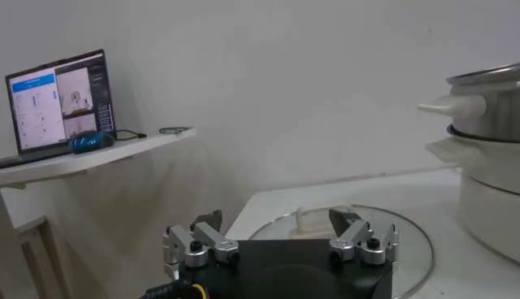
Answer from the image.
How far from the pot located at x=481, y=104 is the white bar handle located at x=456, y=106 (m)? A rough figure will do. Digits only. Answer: 0.02
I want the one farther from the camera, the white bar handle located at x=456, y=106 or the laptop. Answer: laptop
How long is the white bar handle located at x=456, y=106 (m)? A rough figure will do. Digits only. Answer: 0.08
